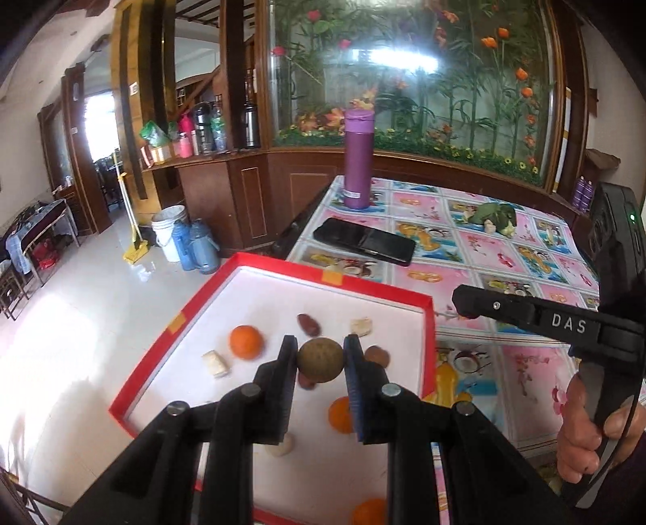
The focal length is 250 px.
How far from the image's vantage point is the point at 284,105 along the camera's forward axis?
1.21 m

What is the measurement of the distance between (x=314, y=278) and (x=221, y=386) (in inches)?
6.70

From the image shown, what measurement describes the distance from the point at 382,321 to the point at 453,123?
1381mm

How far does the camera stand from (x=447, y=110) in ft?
3.31

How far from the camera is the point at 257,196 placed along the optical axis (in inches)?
58.09

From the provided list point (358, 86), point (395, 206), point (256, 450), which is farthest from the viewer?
point (358, 86)

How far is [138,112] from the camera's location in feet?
3.82

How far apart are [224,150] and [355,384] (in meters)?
1.67

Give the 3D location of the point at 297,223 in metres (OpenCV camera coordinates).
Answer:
(-0.043, -0.110, 0.486)

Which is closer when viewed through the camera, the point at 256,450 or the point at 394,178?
the point at 256,450

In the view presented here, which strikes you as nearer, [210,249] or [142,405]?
[142,405]

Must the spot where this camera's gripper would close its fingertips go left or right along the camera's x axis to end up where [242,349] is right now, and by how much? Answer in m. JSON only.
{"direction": "left", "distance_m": 0.070}

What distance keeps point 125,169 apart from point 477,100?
2.64m

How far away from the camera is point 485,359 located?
0.23 m

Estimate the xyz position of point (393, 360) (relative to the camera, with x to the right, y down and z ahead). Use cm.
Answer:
(7.5, 8.4, 23.7)

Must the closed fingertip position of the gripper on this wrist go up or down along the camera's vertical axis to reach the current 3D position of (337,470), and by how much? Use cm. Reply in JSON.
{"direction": "down", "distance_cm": 11.7}

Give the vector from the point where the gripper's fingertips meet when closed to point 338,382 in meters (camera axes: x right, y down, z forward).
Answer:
(0.018, 0.062, 0.086)

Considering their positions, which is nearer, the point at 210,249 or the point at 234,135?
the point at 234,135

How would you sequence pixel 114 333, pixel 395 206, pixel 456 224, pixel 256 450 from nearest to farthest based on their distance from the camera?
pixel 256 450 < pixel 456 224 < pixel 395 206 < pixel 114 333

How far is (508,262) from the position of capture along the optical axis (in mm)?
377

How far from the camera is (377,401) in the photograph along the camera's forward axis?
0.07m

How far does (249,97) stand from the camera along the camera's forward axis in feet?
4.11

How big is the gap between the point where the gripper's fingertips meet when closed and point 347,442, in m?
0.11

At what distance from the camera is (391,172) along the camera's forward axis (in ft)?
4.02

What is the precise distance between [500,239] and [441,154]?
96.2cm

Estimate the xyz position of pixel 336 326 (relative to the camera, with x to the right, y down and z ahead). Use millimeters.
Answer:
(18, 53, 269)

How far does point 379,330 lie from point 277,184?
1.38m
